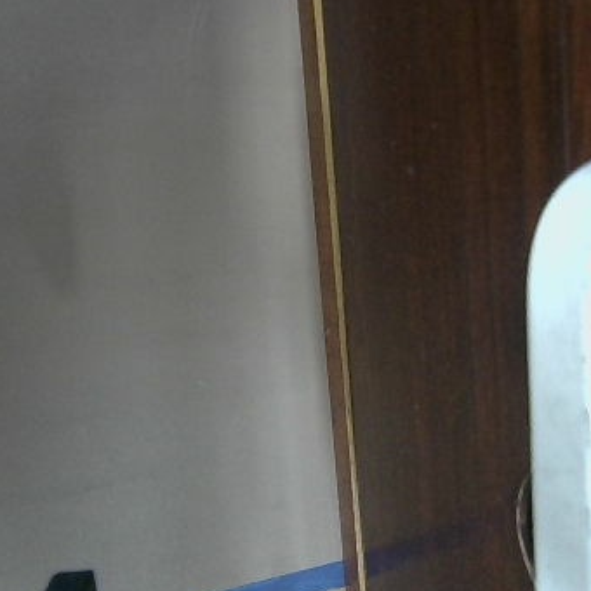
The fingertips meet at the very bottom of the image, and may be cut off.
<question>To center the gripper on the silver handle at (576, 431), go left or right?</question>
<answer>Right.</answer>
